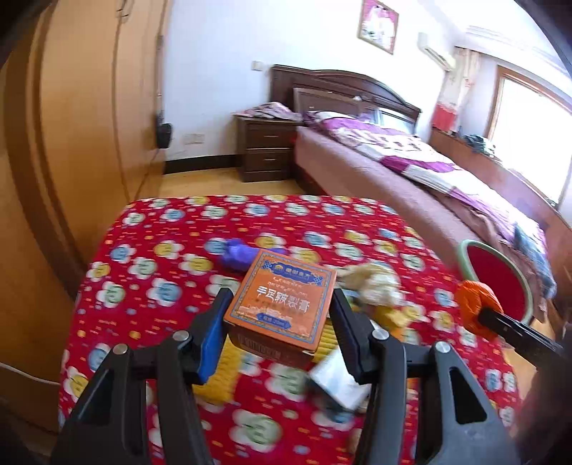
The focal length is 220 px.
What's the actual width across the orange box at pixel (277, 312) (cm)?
Around 4.3 cm, I'd say.
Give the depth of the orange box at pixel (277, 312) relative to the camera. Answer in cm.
It's about 9.4 cm away.
